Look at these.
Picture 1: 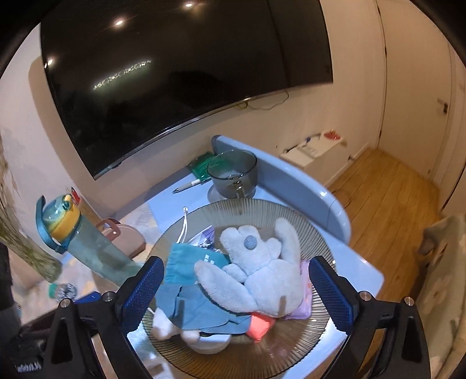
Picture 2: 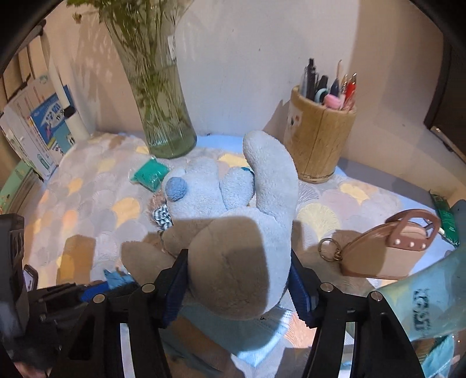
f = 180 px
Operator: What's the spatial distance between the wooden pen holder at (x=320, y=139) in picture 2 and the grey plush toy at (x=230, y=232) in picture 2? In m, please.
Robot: Approx. 0.167 meters
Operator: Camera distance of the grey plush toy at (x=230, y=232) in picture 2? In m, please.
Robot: Approx. 0.098 meters
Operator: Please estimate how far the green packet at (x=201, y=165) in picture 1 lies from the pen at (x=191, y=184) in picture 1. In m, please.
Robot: Approx. 0.077 meters
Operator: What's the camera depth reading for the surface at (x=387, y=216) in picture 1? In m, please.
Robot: Approx. 1.057 meters
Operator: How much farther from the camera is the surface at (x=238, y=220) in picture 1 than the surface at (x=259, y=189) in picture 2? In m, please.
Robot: 0.227 meters
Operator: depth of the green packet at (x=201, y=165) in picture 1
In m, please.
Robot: Approx. 0.506 meters
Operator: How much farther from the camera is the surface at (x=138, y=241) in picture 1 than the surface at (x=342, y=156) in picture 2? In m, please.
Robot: 0.043 meters
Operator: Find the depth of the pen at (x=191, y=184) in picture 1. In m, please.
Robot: Approx. 0.465 meters
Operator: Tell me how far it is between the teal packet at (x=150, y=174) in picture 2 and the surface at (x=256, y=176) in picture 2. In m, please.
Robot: Approx. 0.184 meters
